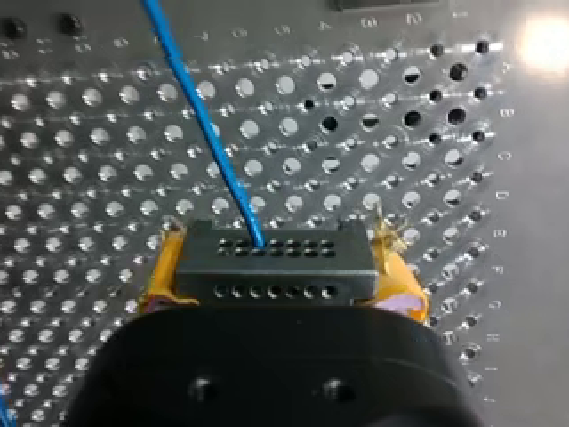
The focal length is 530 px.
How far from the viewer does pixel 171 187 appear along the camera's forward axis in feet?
0.943

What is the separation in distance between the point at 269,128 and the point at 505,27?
4.84 inches

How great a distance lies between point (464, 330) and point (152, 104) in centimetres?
21.8

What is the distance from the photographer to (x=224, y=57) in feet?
0.864

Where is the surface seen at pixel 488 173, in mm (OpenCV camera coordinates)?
(107, -21, 285)

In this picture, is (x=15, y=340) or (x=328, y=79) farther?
(x=15, y=340)

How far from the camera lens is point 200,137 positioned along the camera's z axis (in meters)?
0.277

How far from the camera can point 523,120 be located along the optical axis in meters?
0.274

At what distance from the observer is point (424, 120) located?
0.277 m

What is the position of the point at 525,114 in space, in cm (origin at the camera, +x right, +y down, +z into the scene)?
(12.1, -4.9, 27.3)

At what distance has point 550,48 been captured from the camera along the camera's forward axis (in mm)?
261

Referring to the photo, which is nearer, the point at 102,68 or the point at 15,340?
the point at 102,68

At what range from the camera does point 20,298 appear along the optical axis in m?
0.321

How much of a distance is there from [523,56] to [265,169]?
0.137 meters

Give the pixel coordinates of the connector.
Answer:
(274, 262)

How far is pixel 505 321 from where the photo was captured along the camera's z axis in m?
0.312

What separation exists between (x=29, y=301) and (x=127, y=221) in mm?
86
